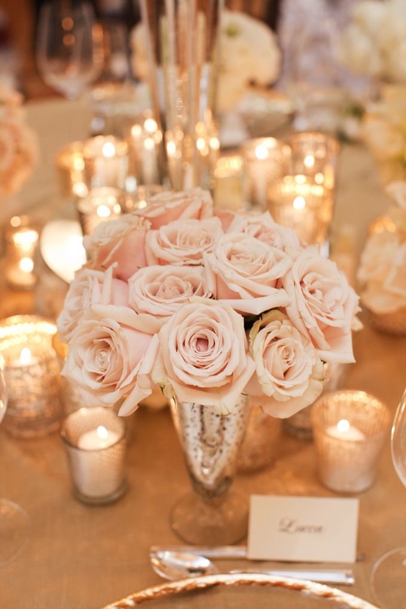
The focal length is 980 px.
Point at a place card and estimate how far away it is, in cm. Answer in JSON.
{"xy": [303, 529], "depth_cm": 83.4}
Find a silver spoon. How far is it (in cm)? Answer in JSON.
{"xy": [205, 566], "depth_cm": 80.5}
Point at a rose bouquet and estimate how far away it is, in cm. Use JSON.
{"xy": [204, 310], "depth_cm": 68.2}
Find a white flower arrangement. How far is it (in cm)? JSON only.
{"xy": [236, 57], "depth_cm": 144.4}
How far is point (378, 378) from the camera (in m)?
1.028
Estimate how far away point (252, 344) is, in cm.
68.1
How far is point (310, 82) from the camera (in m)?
1.503
